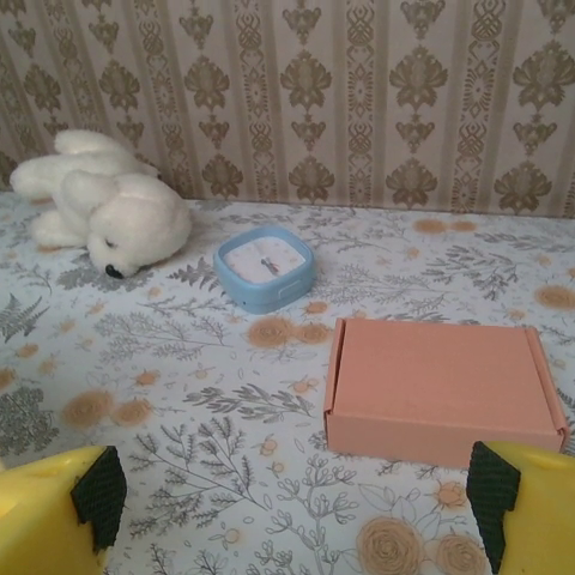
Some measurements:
**Question:** How far is the box seen at [416, 392] to the white plush toy seen at [86, 150]?
**Answer:** 498 millimeters

**Question:** Find which of the white plush toy seen at [86, 150] and the box seen at [416, 392] lies farther from the camera.
**Answer:** the white plush toy

**Question:** What would the box seen at [416, 392] measure tip to tip?
**Answer:** 153 millimeters

